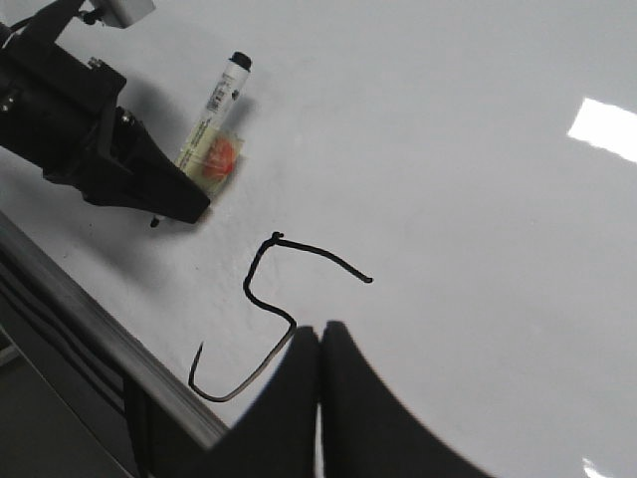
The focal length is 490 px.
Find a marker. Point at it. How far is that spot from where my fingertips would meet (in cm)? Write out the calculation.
Where the fingertips would meet: pixel (325, 360), depth: about 11.7 cm
Marker: pixel (226, 92), depth: about 32.4 cm
Forward = object depth - fingertip depth = 32.4 - 11.7 = 20.7 cm
Right of the fingertips: about -6.4 cm
Down from the fingertips: about -12.2 cm
Distance = sqrt(forward^2 + right^2 + down^2) = sqrt(20.7^2 + (-6.4)^2 + (-12.2)^2) = 24.9 cm
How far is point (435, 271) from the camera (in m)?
0.285
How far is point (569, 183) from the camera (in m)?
0.270
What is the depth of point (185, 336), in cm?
33.2
